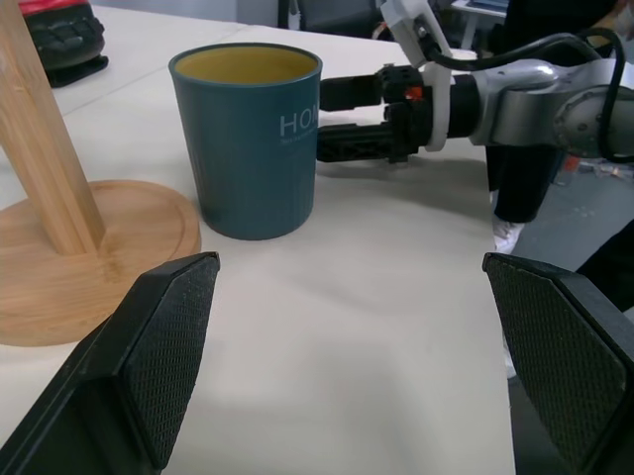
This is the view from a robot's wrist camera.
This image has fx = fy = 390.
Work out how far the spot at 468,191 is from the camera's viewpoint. about 29.8 centimeters
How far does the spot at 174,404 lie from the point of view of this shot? about 7.4 centimeters
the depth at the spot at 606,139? about 24.9 centimeters
